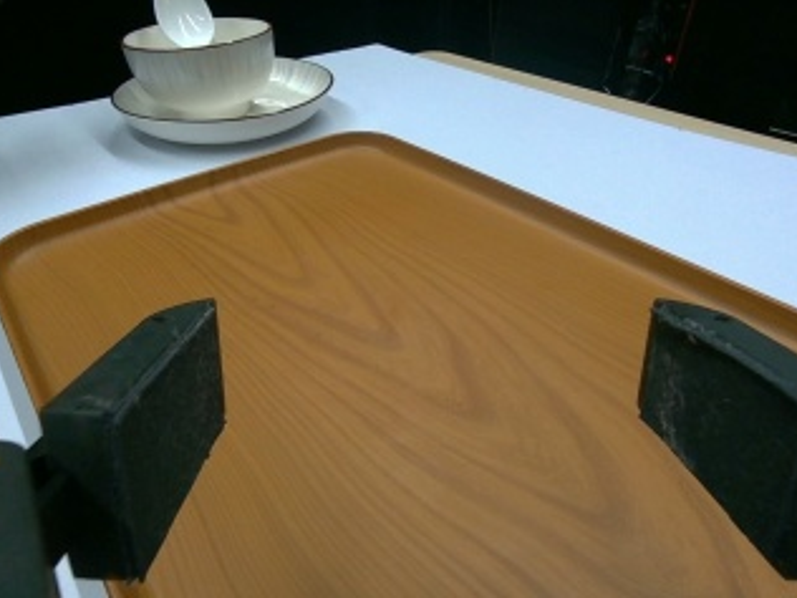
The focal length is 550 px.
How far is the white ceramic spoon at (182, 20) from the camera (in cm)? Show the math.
Real span ≈ 4.5 cm
Edges: (157, 20), (213, 20)
Span in the image = 213 − 157 = 56 px
Distance from the camera = focal length × real span ÷ span in the image = 550 × 4.5 ÷ 56 = 44.2 cm
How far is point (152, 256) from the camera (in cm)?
29.6
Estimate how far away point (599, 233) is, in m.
0.291
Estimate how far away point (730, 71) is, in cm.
139.5
